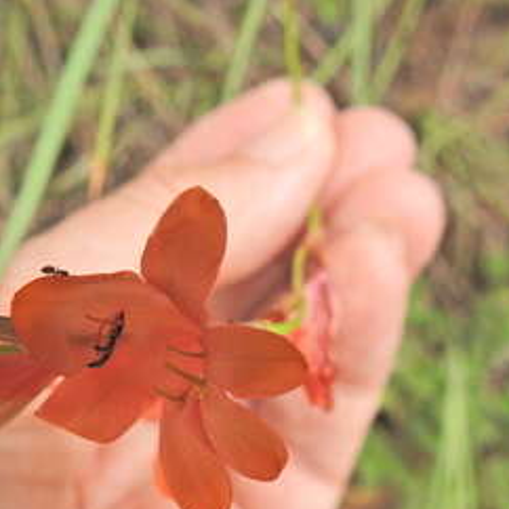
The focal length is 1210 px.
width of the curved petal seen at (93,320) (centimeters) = 1.1
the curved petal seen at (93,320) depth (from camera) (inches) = 5.8
